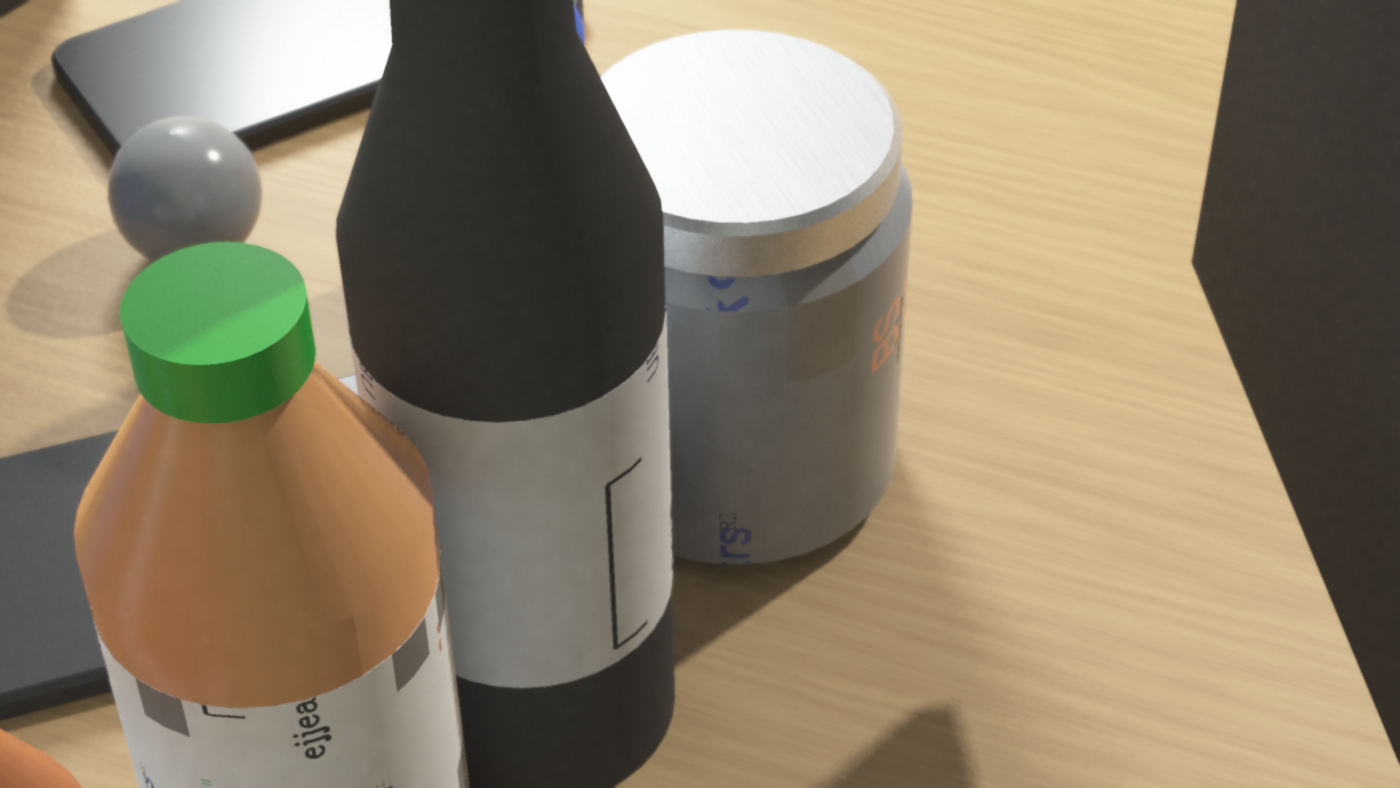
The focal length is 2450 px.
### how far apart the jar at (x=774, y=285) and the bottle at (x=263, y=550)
146 mm

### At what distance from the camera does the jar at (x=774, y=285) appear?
510 mm

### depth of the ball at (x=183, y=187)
622 mm

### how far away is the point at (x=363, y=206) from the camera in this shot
431 mm

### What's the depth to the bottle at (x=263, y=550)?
404 mm

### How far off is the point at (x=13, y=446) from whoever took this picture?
602 mm

